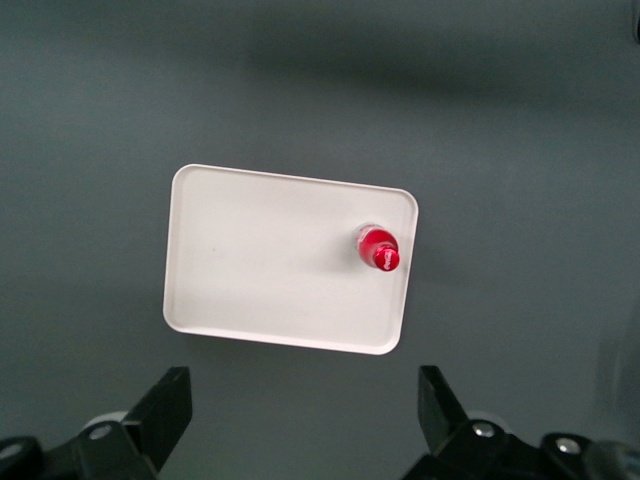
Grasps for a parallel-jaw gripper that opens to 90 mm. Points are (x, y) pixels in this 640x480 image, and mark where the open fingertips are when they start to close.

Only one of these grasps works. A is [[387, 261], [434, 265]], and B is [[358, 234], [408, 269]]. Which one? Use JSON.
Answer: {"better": "B", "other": "finger_hits_object"}

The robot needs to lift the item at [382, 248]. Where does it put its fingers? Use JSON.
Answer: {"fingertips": [[367, 270], [396, 236]]}

